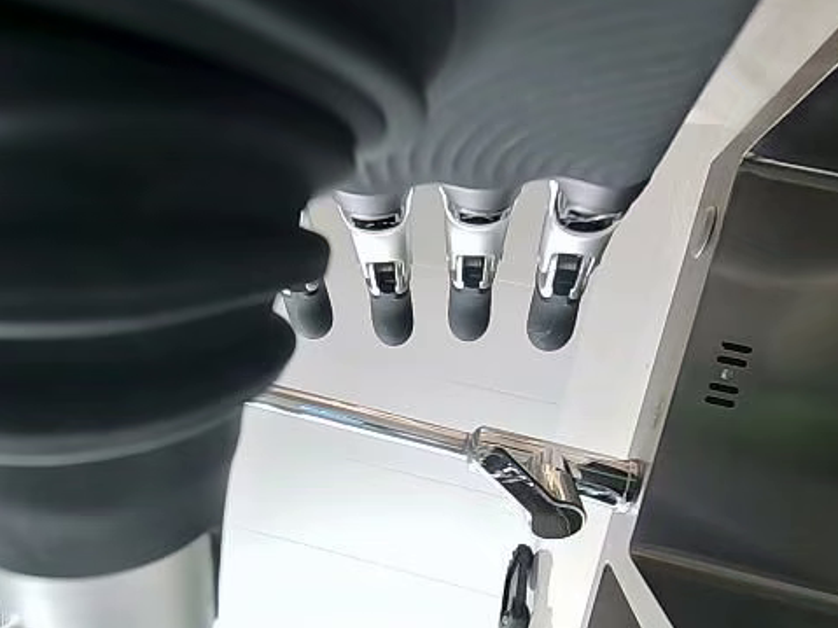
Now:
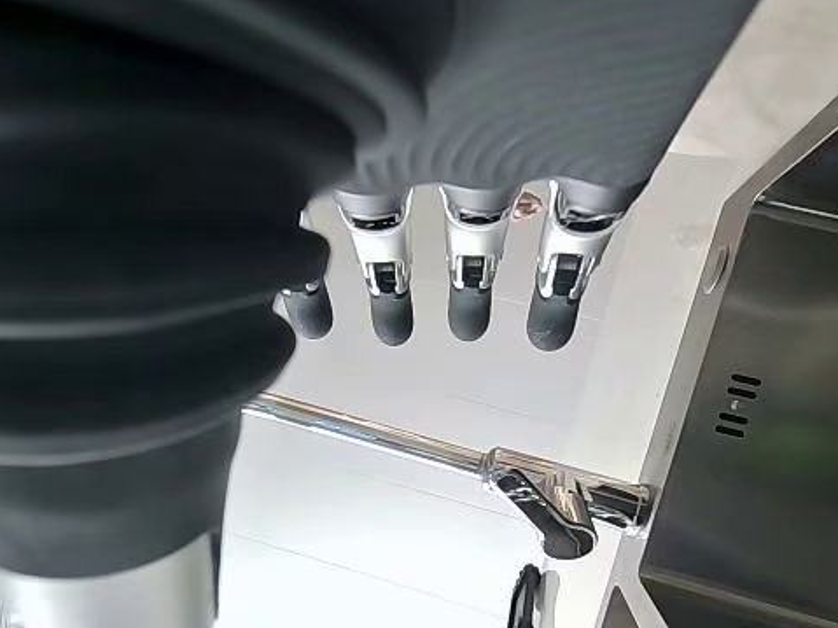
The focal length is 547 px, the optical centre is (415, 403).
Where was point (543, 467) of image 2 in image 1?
[530, 446]
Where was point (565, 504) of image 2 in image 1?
[553, 482]
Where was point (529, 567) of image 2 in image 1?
[521, 547]
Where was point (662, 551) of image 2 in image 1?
[652, 528]
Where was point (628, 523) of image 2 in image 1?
[618, 500]
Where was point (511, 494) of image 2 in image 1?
[498, 475]
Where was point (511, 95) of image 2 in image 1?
on the gripper
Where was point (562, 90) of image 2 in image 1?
on the gripper
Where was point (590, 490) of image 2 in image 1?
[579, 467]
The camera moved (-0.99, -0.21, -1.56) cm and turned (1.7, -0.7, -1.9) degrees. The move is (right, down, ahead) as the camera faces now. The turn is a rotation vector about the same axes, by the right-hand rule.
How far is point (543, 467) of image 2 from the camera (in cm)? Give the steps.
Match in image 1: (530, 446)
Lens distortion: small
Corrected for the turn = (530, 446) rotated by (-1.7, 0.7, 1.9) degrees = (536, 466)
Disparity in x = 536 - 543 = -7 px, too small to triangulate
Depth by eye ≈ 44.0 cm
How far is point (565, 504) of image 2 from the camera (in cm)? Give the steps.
Match in image 1: (553, 482)
Lens distortion: small
Corrected for the turn = (553, 482) rotated by (-1.7, 0.7, 1.9) degrees = (558, 504)
Disparity in x = 558 - 565 = -7 px, too small to triangulate
Depth by eye ≈ 41.3 cm
